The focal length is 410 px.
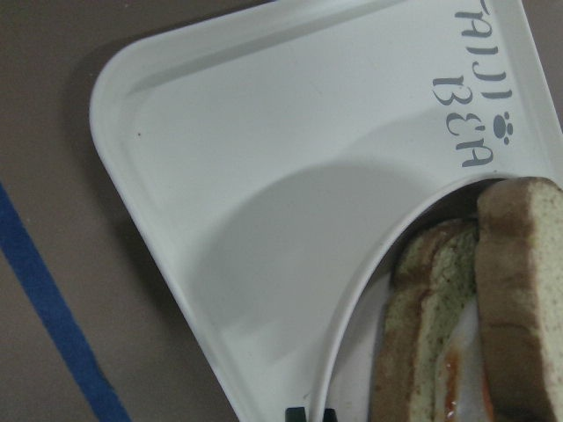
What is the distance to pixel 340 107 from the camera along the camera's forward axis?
204mm

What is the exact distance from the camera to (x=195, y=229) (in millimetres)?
168

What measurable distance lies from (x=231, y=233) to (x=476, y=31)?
0.201m

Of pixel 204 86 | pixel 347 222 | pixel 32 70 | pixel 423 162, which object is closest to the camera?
pixel 32 70

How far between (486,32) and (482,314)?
7.58 inches

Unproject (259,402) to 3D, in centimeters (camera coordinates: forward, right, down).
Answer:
(17.6, -0.9, 8.1)

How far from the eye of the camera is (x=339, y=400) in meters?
0.153

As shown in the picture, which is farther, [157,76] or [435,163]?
[435,163]

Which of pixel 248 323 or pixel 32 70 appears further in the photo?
pixel 248 323

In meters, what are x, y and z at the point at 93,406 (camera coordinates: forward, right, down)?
(0.153, -0.070, 0.072)

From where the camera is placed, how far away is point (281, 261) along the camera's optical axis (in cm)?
18.7

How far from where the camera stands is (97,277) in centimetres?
15.4

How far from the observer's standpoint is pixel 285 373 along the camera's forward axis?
185mm

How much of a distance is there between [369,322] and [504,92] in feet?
0.625

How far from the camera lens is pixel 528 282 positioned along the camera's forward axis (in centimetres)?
13.7

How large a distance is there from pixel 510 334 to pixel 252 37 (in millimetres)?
157

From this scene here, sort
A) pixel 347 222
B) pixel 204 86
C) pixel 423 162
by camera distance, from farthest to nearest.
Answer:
pixel 423 162 > pixel 347 222 > pixel 204 86

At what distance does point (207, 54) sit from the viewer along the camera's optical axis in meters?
0.172

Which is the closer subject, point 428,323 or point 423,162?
point 428,323

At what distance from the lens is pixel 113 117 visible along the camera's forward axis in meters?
0.155

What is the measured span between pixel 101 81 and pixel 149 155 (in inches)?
1.26

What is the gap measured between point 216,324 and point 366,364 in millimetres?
61

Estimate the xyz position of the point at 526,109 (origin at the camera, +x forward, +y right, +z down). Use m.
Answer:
(0.271, 0.163, -0.069)
